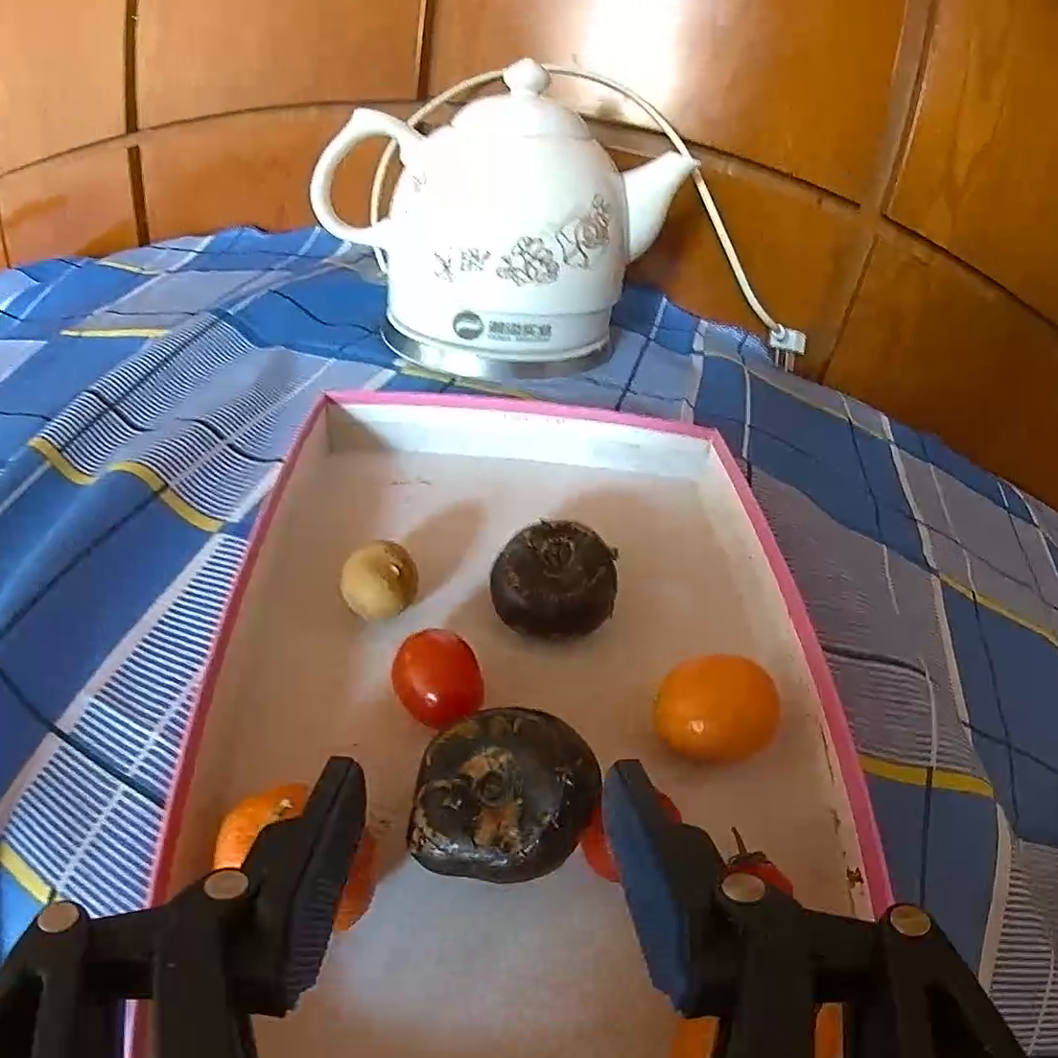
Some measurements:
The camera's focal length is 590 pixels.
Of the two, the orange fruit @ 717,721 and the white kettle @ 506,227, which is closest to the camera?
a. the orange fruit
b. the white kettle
a.

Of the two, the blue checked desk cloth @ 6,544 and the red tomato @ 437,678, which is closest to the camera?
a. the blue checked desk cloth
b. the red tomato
b.

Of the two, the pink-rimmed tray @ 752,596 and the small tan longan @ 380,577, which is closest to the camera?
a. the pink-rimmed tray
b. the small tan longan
b.

